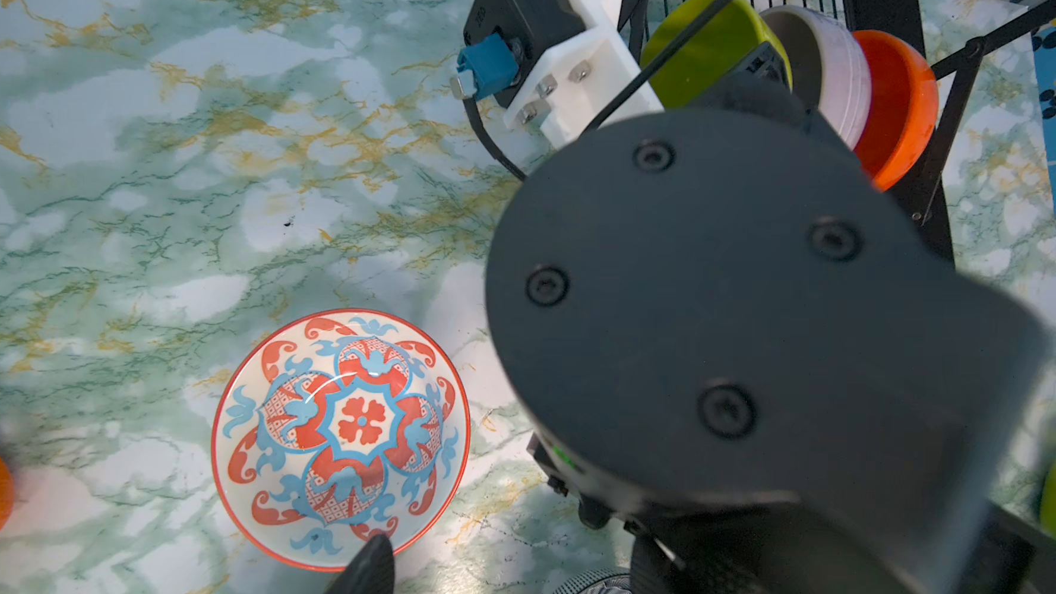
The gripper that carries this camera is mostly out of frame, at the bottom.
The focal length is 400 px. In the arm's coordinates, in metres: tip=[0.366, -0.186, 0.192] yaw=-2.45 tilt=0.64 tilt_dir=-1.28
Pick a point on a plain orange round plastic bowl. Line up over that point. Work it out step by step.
Plain orange round plastic bowl: at (903, 105)
Spot straight below the gripper: (435, 451)
Error right in the image ≈ 0.265 m
Error up in the image ≈ 0.192 m
Image right, in the arm's axes = (cos(yaw), sin(yaw)) = (cos(-2.45), sin(-2.45)) = (-0.770, -0.638)
Image up, in the arm's axes = (-sin(yaw), cos(yaw)) = (0.638, -0.770)
Move = error right × image right + error up × image up = 0.265 × (-0.770, -0.638) + 0.192 × (0.638, -0.770) = (-0.082, -0.317) m
Target = tip + move = (0.366, -0.186) + (-0.082, -0.317) = (0.284, -0.503) m
Distance to move = √((-0.082)² + (-0.317)²) = 0.327 m
Lined up before the move (within 0.02 m)? 0.327 ≥ 0.02, so no
